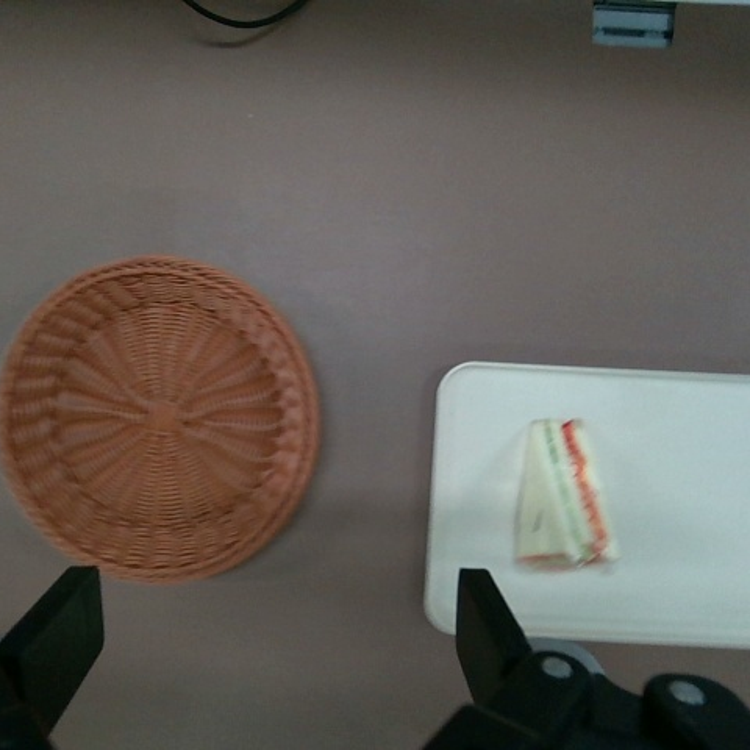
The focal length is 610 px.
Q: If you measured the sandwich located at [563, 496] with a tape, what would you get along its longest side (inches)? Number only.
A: 5.7
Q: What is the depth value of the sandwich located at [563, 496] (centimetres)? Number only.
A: 55.9
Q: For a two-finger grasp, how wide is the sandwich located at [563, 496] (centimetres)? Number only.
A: 8.1
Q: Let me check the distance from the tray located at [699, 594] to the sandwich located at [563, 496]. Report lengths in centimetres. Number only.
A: 18.4
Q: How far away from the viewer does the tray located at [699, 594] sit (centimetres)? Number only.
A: 59.3
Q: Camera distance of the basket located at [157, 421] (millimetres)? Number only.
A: 577
